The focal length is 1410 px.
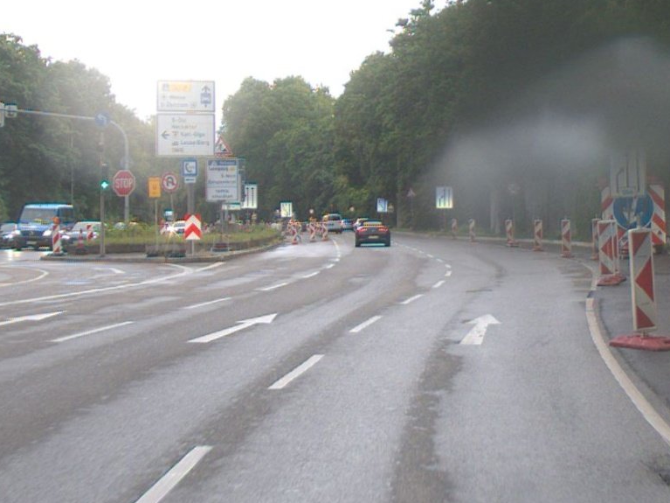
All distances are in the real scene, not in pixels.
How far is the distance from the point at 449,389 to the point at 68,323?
8.31 metres

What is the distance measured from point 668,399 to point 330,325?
7973 mm

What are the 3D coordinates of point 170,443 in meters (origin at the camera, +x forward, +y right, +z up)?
(9.14, -1.04, -1.16)

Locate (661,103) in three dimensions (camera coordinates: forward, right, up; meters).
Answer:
(52.95, 12.47, 5.35)

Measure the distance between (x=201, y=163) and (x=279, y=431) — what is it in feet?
138

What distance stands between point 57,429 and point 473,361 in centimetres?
524

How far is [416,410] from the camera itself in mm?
10484

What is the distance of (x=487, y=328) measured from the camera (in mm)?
17697

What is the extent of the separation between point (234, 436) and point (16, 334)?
8.42 meters

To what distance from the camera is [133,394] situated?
11598 millimetres

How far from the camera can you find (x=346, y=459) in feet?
28.0

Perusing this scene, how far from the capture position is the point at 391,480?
7.97 meters

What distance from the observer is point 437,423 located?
9.89 metres

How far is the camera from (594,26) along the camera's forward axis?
65.2 m

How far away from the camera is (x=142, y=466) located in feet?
27.6

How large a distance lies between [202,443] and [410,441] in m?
1.35

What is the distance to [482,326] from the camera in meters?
18.0

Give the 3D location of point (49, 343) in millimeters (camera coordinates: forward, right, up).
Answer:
(16026, -3159, -962)
